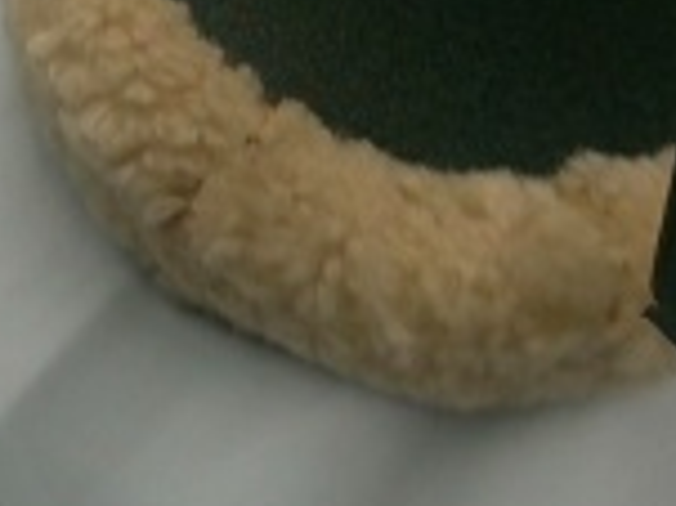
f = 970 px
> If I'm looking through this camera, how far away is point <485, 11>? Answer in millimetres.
About 121 mm from the camera.
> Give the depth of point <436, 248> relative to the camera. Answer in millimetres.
101 mm or so.
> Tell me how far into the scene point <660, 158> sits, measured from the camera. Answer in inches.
It's 4.4 in away.
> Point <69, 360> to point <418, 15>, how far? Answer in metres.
About 0.061 m, straight-line.
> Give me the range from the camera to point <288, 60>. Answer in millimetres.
Somewhere near 110 mm.
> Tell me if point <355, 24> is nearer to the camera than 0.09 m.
no
